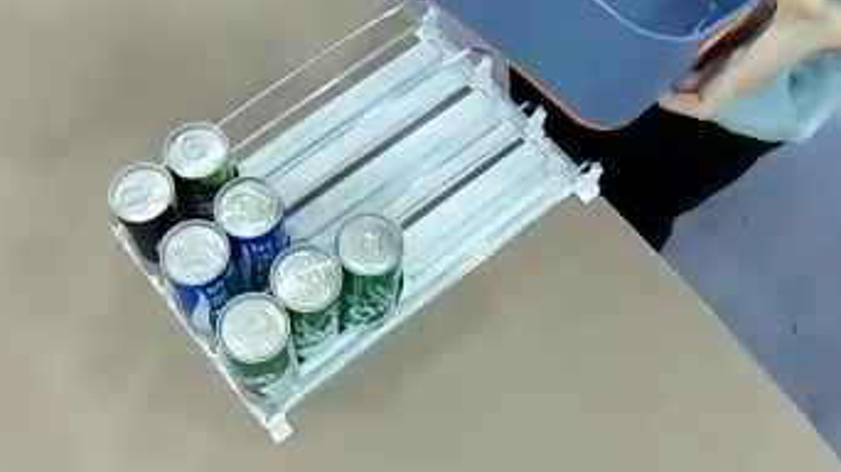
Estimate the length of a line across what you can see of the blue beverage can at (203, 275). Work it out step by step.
Actual size ~ 4.6 cm
Opposite edges: (174, 289), (232, 262)
Size in the image = sqrt((232 - 174)**2 + (289 - 262)**2) = 64 px
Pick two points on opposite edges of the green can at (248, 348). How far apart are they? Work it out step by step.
Actual size ~ 4.8 cm
Opposite edges: (223, 354), (290, 341)
Size in the image = sqrt((290 - 223)**2 + (354 - 341)**2) = 68 px
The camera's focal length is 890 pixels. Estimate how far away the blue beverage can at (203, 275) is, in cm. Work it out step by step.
Depth = focal length * actual size / size in the image = 890 * 4.6 / 64 = 64.0 cm
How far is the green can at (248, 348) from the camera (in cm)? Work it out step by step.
Depth = focal length * actual size / size in the image = 890 * 4.8 / 68 = 62.8 cm
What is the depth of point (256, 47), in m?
0.86
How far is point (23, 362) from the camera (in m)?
0.76
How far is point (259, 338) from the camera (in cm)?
61.6
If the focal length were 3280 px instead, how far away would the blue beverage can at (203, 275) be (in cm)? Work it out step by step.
Depth = focal length * actual size / size in the image = 3280 * 4.6 / 64 = 235.7 cm
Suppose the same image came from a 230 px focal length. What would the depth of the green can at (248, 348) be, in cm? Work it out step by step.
Depth = focal length * actual size / size in the image = 230 * 4.8 / 68 = 16.2 cm
